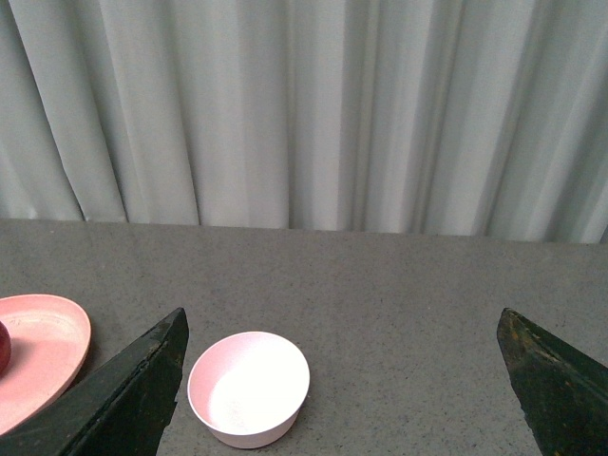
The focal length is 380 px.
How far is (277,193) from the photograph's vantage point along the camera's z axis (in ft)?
2.310

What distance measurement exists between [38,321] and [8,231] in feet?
1.055

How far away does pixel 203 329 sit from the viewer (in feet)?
1.636

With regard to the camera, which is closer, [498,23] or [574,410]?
[574,410]

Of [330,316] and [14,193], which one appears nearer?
[330,316]

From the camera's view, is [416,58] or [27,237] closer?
[416,58]

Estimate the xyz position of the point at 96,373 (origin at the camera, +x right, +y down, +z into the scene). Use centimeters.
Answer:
(-4.0, 2.7, 7.2)

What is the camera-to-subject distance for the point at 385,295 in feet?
1.823

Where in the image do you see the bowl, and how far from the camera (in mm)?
(249, 388), 419 mm

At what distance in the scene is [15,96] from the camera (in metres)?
0.608

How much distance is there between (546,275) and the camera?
1.979 ft

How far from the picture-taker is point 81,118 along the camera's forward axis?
62.1 cm

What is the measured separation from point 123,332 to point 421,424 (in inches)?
14.83

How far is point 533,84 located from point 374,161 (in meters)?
0.284

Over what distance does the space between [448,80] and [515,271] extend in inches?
13.14

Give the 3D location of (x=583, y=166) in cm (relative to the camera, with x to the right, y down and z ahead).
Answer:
(49.2, -11.6, 66.0)

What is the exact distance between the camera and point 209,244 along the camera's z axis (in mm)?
673

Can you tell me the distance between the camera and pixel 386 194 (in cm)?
71.3
